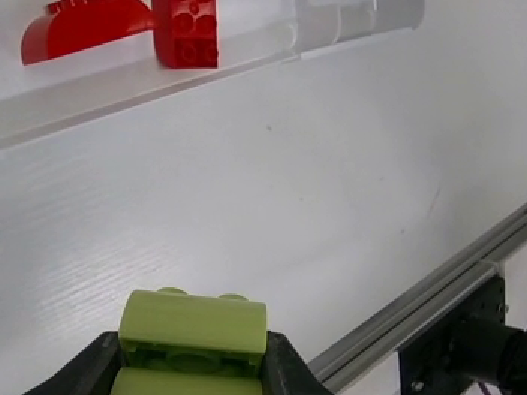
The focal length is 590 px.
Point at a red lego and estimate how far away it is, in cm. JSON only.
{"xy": [81, 21], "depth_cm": 27.4}
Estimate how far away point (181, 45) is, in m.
0.322
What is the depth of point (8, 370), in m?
0.323
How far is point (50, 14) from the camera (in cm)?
29.2
